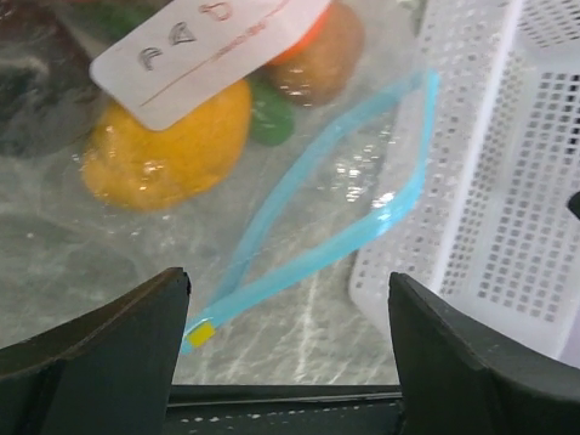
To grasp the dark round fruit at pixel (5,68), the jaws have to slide left.
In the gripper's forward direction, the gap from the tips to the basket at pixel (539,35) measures 35.0 cm.
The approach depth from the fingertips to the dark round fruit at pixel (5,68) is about 6.7 cm.
